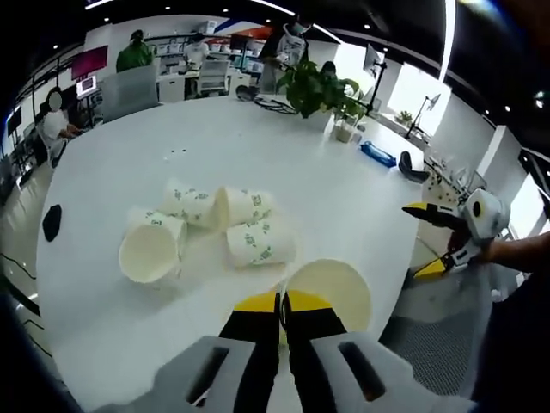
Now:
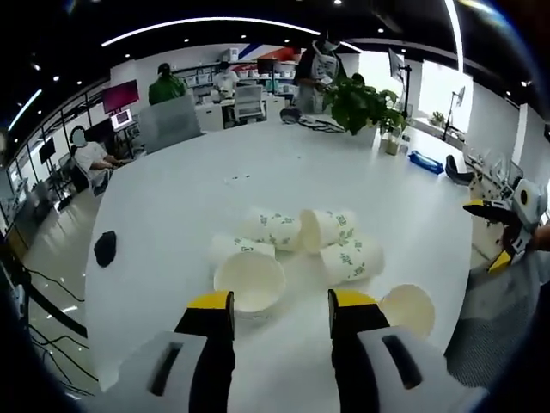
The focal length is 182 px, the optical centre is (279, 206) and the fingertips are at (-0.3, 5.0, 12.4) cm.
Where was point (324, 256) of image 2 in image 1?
[229, 236]
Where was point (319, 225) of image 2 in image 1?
[228, 203]
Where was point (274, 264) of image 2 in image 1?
[171, 238]
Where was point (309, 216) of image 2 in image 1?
[222, 193]
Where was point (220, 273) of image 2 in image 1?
[125, 245]
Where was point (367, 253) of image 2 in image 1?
[274, 237]
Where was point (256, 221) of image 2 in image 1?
[171, 195]
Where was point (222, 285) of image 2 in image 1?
[124, 256]
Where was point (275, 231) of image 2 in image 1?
[188, 207]
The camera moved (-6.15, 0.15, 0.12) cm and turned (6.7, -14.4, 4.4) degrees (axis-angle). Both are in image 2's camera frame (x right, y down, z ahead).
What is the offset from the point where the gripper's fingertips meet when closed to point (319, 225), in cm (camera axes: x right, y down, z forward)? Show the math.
In image 1: (228, 203)
Lens distortion: small
With the camera's turn undone = (228, 203) rotated by (-6.7, 14.4, -4.4) degrees = (276, 226)
Shift in x = 276 - 319 = -43 px
Pixels from centre = 276 - 279 = -3 px
Depth = (focal length * move right - pixels from centre * move ahead) / shift = (182 * (-6.15) - (-3) * 0.12) / (-43) = (-1119.3 - (-0.36)) / (-43) = -1118.94 / (-43) = 26.0 cm
Right of the camera: about 5.8 cm
Down from the camera: about 2.9 cm
Offset = (right, down, depth) - fingertips = (5.8, 2.9, 26.0) - (-0.3, 5.0, 12.4) = (6.1, -2.1, 13.6) cm
Between the fingers? no
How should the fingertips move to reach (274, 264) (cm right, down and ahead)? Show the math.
In image 1: (171, 238)
Lens distortion: too large to triangulate
Depth: about 18.4 cm
Right of the camera: about -0.5 cm
Down from the camera: about 6.1 cm
Offset = (right, down, depth) - fingertips = (-0.5, 6.1, 18.4) - (-0.3, 5.0, 12.4) = (-0.2, 1.1, 6.0) cm
Between the fingers? no
